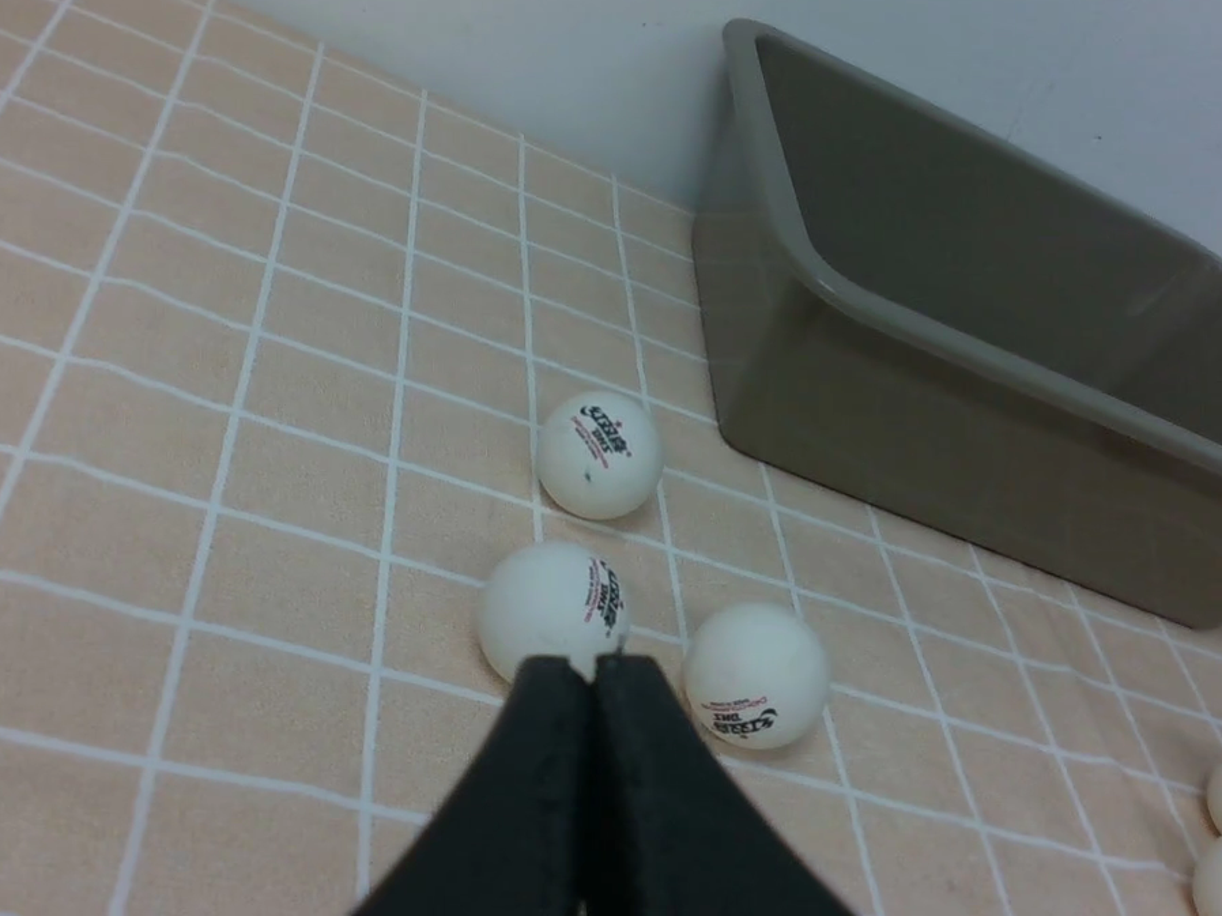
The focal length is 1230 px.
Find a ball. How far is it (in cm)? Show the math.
Pixel: (754, 673)
Opposite edges: (755, 603), (755, 747)
Size in the image = 747 - 603 = 144 px
Physical size ≈ 3.9 cm
Depth = focal length × physical size / size in the image = 1230 × 3.9 / 144 = 33.3 cm
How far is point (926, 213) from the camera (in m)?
0.590
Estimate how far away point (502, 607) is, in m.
0.310
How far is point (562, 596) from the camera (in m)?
0.307
